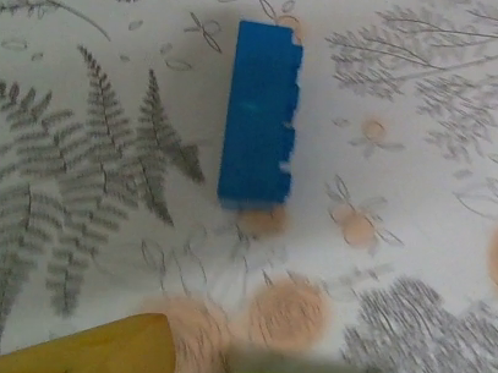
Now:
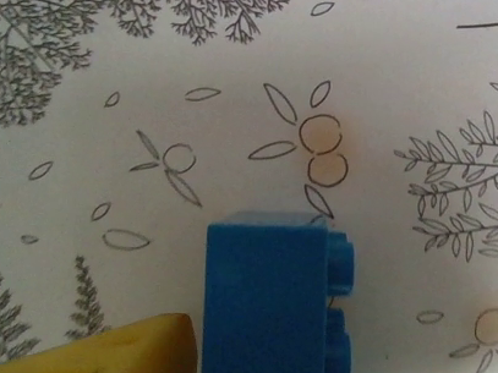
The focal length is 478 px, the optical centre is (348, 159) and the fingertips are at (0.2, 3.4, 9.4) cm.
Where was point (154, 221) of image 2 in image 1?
[195, 57]
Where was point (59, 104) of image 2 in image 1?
out of view
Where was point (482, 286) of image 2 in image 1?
[370, 110]
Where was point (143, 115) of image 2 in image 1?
[194, 5]
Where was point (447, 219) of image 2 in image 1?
[351, 74]
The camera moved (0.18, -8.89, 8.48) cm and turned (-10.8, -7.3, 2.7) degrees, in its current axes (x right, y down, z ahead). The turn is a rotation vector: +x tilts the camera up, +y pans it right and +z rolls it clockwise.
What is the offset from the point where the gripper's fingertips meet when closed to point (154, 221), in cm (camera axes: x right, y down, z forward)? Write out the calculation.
Match in image 1: (195, 57)
Lens distortion: small
With the camera's turn undone = (195, 57) rotated by (10.8, 7.3, -2.7) degrees = (246, -31)
Disparity in y = -31 − 221 = -252 px
Pixels from centre = -31 − 159 = -190 px
Depth = (focal length × move down − pixels from centre × move ahead) / disparity = (478 × (-8.89) − (-190) × 8.48) / (-252) = (-4249.42 − (-1611.2)) / (-252) = -2638.22 / (-252) = 10.5 cm
Right of the camera = (x − centre x) × depth / focal length = (154 − 348) × 10.5 / 478 = -4.3 cm
Down from the camera = (y − centre y) × depth / focal length = (221 − 159) × 10.5 / 478 = 1.4 cm
Offset = (right, down, depth) − fingertips = (-4.3, 1.4, 10.5) − (0.2, 3.4, 9.4) = (-4.5, -2.0, 1.1) cm
Between the fingers? no
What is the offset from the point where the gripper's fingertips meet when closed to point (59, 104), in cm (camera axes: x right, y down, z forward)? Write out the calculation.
Match in image 1: out of view, so can't triangulate
Depth by eye ≈ 10.3 cm
Right of the camera = (x − centre x) × depth / focal length = (59 − 348) × 10.3 / 478 = -6.2 cm
Down from the camera = (y − centre y) × depth / focal length = (104 − 159) × 10.3 / 478 = -1.2 cm
Offset = (right, down, depth) − fingertips = (-6.2, -1.2, 10.3) − (0.2, 3.4, 9.4) = (-6.4, -4.6, 0.9) cm
Between the fingers? no
